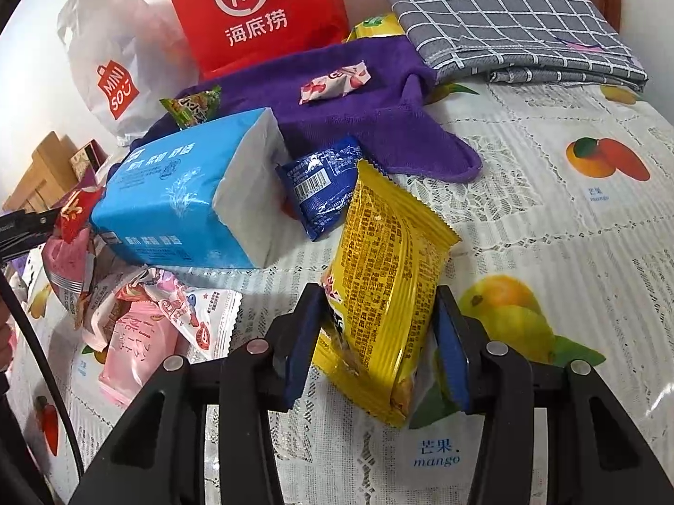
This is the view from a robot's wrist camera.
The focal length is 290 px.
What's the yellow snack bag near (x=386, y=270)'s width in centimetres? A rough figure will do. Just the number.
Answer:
4
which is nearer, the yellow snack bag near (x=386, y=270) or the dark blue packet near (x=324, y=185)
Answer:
yellow snack bag
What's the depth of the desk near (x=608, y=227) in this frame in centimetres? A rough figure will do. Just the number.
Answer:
13
